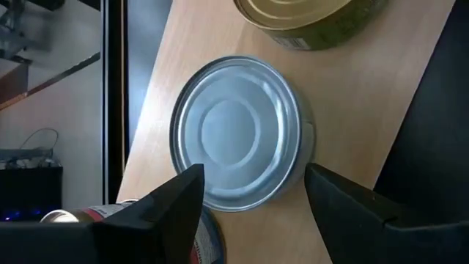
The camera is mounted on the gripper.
If the end effector should aim straight at the gold tin at 308,20, what in-plane move is needed? Reply in plain English.
Translate 24 mm right and 68 mm up.
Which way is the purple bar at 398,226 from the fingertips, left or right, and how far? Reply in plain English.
I don't see any purple bar in this image.
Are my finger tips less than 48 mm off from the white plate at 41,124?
I can't answer that: there isn't a white plate in the photo.
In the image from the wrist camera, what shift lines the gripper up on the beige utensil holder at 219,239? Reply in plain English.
I can't tell, because I don't see any beige utensil holder.
